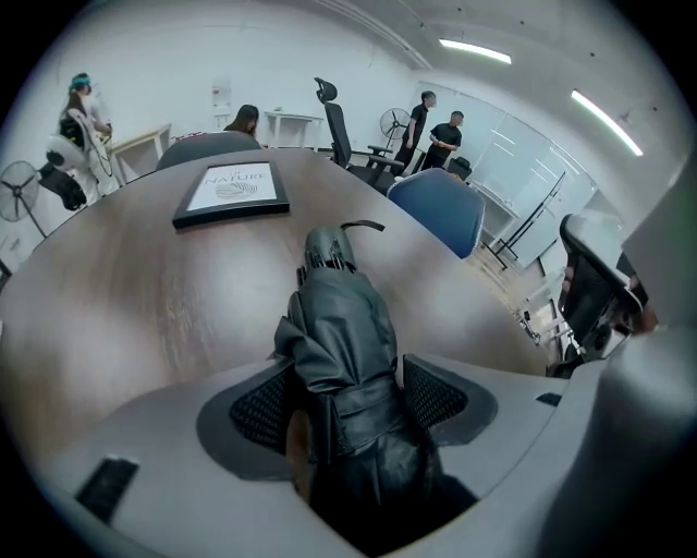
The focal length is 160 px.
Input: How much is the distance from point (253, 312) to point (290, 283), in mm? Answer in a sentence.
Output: The distance from point (253, 312) to point (290, 283) is 39 mm.
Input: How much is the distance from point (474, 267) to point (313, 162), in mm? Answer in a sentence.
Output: The distance from point (474, 267) to point (313, 162) is 2101 mm.
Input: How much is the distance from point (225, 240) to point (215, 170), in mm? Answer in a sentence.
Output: The distance from point (225, 240) to point (215, 170) is 197 mm.
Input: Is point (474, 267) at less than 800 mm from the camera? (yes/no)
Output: no
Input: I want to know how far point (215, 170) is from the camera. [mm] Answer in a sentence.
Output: The picture puts point (215, 170) at a depth of 212 mm.
